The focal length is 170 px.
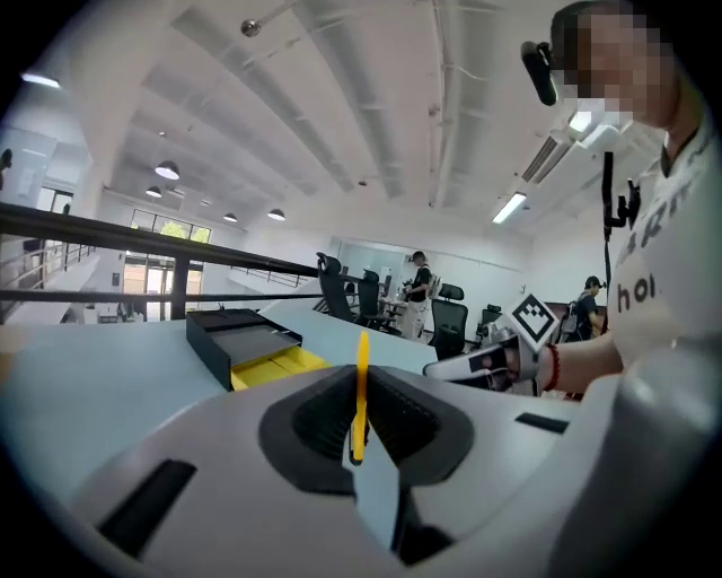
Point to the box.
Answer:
[258,348]

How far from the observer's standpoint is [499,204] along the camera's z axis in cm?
323.6

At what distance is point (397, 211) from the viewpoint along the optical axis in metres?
4.670

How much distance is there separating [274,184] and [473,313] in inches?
280.32

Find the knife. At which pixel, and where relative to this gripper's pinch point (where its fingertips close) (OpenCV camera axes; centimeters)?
[359,384], offset (-0.9, 1.1, -0.7)

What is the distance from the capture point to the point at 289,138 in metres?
2.924

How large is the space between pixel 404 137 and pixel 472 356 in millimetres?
3690

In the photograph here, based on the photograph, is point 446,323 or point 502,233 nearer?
point 446,323

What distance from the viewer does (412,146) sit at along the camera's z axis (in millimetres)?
2644

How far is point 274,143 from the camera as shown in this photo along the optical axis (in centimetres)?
303.8

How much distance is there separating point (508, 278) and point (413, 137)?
4126mm

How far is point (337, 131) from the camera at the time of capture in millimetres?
2714

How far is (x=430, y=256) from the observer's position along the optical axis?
4417mm

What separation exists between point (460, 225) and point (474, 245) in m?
0.676

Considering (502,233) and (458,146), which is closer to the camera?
(458,146)

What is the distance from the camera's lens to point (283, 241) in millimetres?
5555

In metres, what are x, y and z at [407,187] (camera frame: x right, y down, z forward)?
(1.253, -2.630, 4.094)

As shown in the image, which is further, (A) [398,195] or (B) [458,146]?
(A) [398,195]

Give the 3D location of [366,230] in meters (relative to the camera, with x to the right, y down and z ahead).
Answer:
(0.153, -1.649, 4.913)
